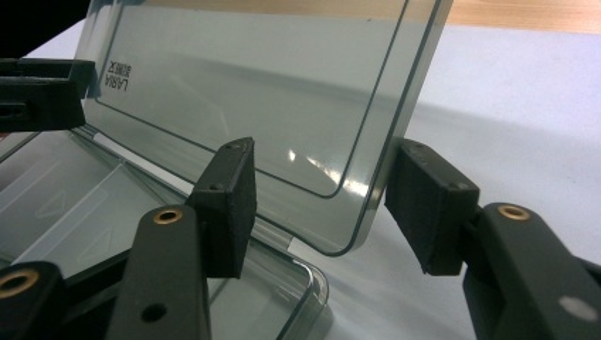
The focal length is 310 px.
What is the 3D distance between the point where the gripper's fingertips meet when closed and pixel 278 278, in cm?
4.2

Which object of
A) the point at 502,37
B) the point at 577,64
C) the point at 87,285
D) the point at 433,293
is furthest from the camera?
the point at 502,37

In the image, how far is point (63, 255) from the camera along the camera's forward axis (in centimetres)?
11.8

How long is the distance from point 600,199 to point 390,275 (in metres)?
0.08

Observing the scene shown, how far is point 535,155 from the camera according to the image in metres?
0.13

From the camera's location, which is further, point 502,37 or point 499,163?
point 502,37

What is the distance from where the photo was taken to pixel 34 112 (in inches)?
5.66

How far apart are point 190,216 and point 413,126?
0.12 metres

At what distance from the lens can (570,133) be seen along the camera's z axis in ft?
0.42

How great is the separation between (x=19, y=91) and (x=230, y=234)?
0.446ft

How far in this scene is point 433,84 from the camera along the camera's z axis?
6.64 inches

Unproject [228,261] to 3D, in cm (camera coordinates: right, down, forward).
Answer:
(-1.8, 2.3, 7.8)

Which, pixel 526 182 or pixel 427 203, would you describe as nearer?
pixel 427 203

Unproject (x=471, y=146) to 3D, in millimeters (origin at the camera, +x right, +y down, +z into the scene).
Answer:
(77, -10, 138)

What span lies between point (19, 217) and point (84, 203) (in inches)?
2.14

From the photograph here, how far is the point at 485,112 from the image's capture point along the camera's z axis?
5.82 inches

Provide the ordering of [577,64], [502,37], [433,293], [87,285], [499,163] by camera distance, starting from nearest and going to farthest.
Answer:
1. [87,285]
2. [433,293]
3. [499,163]
4. [577,64]
5. [502,37]

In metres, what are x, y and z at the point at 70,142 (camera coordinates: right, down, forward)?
(-0.113, -0.013, 0.151)

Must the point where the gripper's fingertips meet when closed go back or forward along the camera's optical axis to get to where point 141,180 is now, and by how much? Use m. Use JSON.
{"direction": "forward", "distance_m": 0.022}

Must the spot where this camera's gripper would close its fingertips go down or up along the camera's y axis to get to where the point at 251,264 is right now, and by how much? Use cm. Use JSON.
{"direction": "down", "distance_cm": 3.3}

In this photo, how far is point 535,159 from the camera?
126mm

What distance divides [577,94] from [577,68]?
0.063ft

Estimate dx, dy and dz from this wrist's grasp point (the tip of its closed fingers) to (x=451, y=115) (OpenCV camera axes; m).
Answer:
(0.066, -0.033, 0.040)

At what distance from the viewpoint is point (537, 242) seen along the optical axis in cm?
6.0

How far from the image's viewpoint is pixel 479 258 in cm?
6.8

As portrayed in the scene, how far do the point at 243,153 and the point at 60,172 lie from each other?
0.12 meters
